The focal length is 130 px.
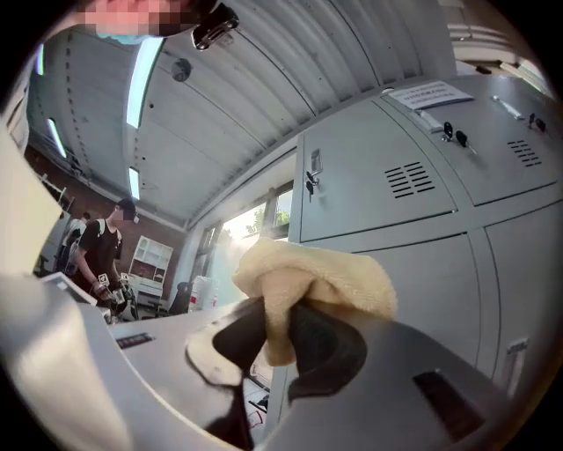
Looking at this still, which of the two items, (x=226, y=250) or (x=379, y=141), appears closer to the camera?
(x=379, y=141)

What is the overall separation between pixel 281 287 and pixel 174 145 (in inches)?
94.25

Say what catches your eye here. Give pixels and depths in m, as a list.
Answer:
- lockers (396, 186): 0.164 m
- cloth (312, 286): 0.090 m

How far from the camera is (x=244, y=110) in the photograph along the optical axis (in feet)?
3.66

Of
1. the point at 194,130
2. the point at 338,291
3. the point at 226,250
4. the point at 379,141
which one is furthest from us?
the point at 226,250

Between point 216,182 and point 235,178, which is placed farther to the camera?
point 216,182

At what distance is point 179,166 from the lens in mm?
1806

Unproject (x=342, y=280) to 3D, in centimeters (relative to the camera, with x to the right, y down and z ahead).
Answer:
(4.1, 3.4, 8.1)

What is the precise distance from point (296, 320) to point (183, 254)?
411.0 centimetres

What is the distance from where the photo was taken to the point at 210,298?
105.9cm

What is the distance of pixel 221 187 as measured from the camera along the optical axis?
7.428 feet

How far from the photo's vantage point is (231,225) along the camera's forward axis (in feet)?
7.75

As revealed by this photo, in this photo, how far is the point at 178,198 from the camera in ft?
8.55

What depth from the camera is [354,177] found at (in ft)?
0.74

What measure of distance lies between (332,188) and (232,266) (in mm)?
1866

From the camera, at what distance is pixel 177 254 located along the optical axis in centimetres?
329.3

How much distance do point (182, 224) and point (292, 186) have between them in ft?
12.15

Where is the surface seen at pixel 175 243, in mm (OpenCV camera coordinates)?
(-3108, 422, 3316)
